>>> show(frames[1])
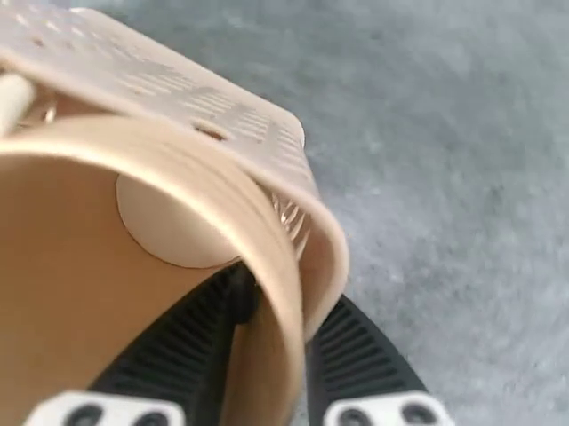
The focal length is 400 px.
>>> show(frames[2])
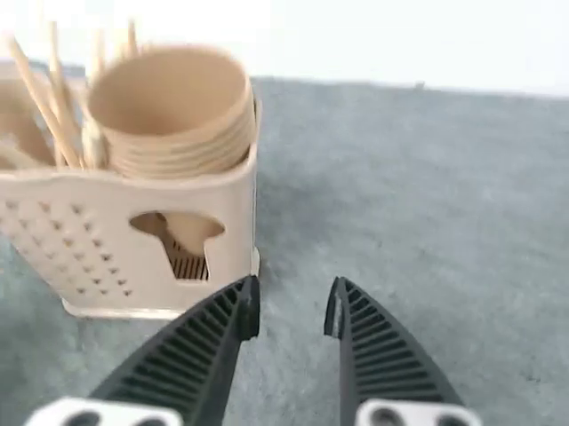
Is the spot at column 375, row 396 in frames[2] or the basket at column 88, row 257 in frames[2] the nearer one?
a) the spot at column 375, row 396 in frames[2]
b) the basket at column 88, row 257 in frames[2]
a
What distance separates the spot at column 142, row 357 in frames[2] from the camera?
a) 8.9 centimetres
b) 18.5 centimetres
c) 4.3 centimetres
a
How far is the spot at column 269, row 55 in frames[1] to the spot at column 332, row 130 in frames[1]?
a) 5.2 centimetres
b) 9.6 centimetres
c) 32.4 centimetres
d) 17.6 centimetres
a
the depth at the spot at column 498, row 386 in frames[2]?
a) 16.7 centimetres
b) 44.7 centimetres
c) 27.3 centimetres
c
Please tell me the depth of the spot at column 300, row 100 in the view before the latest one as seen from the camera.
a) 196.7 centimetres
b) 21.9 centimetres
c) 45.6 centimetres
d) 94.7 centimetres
b
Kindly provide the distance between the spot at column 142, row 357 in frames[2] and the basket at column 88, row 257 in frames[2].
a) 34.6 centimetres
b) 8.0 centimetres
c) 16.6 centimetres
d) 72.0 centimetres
c
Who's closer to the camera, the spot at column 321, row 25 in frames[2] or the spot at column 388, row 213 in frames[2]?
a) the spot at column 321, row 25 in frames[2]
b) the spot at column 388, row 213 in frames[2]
b
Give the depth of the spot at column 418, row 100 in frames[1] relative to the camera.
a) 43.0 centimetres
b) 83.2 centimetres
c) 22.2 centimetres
c
